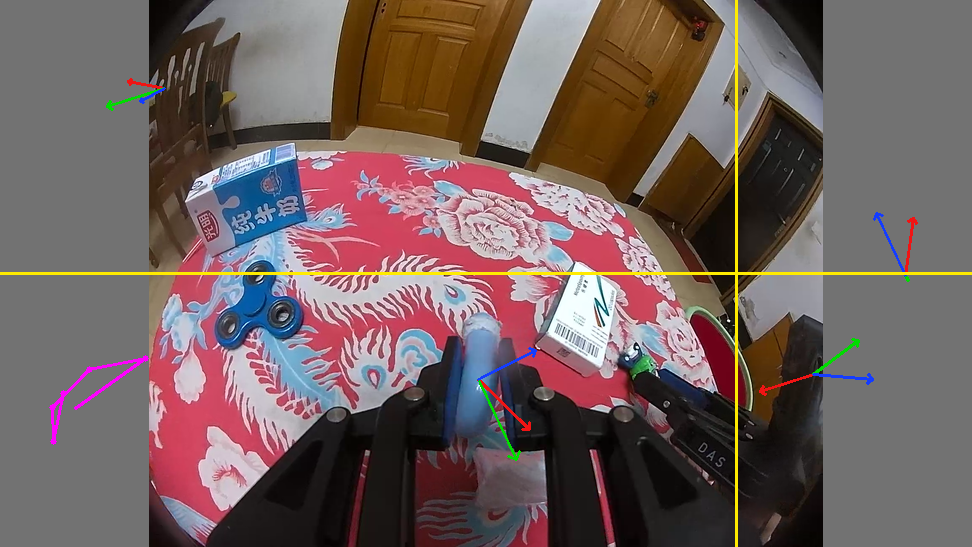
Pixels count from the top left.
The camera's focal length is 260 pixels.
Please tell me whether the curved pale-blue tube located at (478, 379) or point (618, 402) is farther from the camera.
Looks like point (618, 402).

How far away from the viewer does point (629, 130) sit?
Depth: 1.623 metres.

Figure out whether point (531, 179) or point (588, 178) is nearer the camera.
That would be point (531, 179).

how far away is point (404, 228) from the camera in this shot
The depth is 0.215 metres.

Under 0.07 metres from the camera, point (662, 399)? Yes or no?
No

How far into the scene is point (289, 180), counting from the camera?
Maybe 0.150 metres.

